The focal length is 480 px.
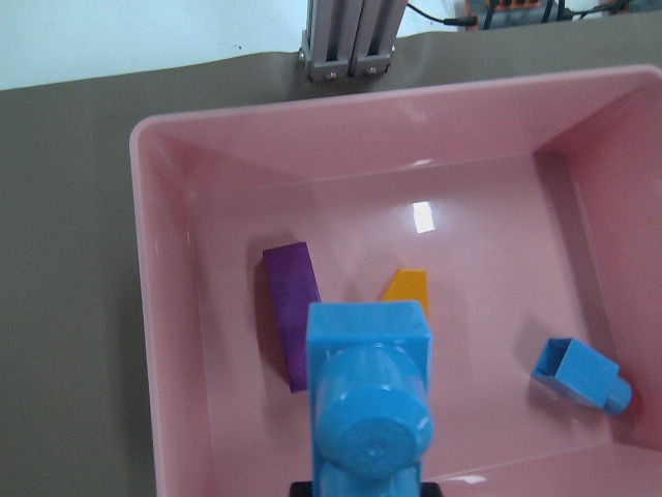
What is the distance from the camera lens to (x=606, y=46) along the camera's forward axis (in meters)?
0.420

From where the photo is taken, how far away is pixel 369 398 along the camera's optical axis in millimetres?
122

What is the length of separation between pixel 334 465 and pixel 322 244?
23.4cm

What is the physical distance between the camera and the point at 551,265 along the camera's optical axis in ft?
1.212

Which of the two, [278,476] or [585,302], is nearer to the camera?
[278,476]

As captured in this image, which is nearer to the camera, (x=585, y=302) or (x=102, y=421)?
(x=102, y=421)

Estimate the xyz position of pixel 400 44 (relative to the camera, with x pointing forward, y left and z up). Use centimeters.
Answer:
(39.5, -5.7, 17.0)

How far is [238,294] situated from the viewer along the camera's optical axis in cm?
34.4

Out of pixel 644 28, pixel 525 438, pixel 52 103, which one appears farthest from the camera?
pixel 644 28

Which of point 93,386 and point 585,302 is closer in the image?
point 93,386

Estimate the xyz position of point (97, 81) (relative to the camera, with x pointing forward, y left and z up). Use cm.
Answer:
(37.1, 18.0, 13.1)

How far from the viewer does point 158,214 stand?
27.6cm

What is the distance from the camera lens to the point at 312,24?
1.057 feet

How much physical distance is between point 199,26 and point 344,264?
12.83 inches

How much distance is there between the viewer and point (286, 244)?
0.355 metres

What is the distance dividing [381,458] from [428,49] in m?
0.358

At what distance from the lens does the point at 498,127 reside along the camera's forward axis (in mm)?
334

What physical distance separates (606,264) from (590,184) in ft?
0.204

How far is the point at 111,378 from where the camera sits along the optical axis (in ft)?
1.069

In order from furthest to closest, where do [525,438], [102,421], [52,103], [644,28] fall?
[644,28], [52,103], [525,438], [102,421]

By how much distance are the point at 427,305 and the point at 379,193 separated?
0.304ft

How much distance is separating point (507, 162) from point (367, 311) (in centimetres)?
28.3

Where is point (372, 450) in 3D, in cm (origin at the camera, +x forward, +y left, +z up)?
(12.4, -1.1, -5.1)
